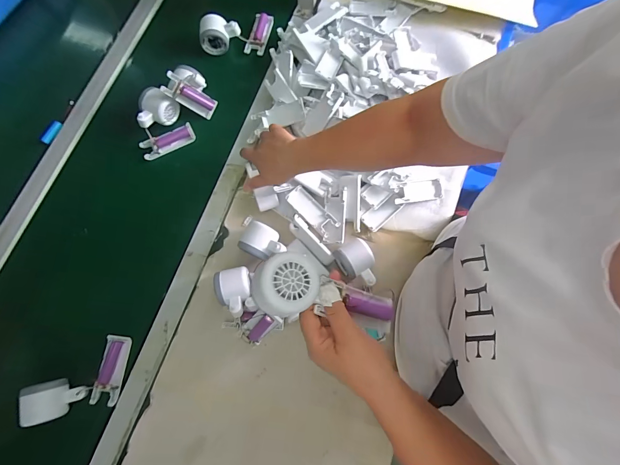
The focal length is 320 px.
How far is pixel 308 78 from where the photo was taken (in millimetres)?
617

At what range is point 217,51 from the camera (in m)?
0.679

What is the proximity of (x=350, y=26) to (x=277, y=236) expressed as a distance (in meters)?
0.470

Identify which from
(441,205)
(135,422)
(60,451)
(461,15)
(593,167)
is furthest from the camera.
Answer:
(60,451)

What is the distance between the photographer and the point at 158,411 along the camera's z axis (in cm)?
49.8

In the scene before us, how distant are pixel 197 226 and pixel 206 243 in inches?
1.54

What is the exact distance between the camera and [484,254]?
0.240 meters

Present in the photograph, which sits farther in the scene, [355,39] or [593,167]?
[355,39]

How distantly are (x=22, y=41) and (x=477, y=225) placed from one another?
3.540ft

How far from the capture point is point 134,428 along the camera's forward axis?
1.618 ft

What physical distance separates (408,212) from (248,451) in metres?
0.482

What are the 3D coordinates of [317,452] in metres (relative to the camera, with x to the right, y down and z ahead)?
(0.011, 0.343, 0.491)

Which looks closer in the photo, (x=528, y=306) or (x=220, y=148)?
(x=528, y=306)

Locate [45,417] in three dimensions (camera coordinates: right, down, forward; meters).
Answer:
(-0.392, 0.274, 0.467)

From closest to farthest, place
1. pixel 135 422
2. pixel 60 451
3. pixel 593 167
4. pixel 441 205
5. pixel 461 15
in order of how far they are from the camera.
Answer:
pixel 593 167 → pixel 135 422 → pixel 441 205 → pixel 461 15 → pixel 60 451

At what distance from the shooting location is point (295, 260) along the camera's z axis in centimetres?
29.7

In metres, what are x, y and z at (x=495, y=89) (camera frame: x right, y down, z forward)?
(0.146, -0.113, 0.248)

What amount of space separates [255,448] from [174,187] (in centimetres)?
47.3

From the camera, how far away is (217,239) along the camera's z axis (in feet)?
1.904

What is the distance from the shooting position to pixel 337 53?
630 millimetres

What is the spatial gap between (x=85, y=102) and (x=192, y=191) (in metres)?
0.309

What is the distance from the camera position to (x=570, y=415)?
0.534 feet

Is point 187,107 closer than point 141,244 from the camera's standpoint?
No
